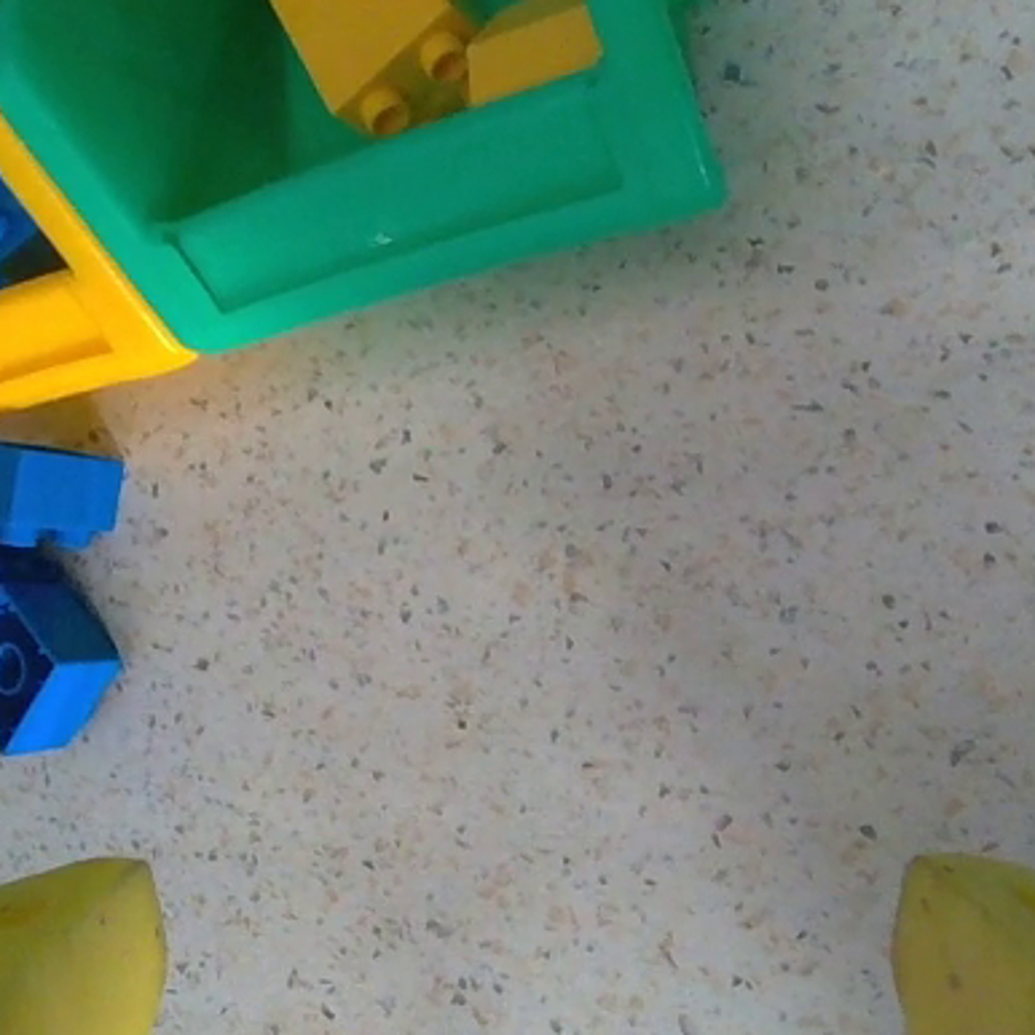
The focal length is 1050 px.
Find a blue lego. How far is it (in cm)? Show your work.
Pixel: (14, 494)
Edge pixels: (22, 545), (36, 449)
Size in the image = √((36 − 22)² + (545 − 449)²) = 97 px
Actual size ≈ 2.4 cm
Distance = focal length × actual size / size in the image = 1050 × 2.4 / 97 = 26.0 cm
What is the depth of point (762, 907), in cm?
19.1
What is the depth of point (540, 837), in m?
0.214
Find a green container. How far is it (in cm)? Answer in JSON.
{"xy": [146, 73], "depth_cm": 21.2}
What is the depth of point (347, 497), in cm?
24.3
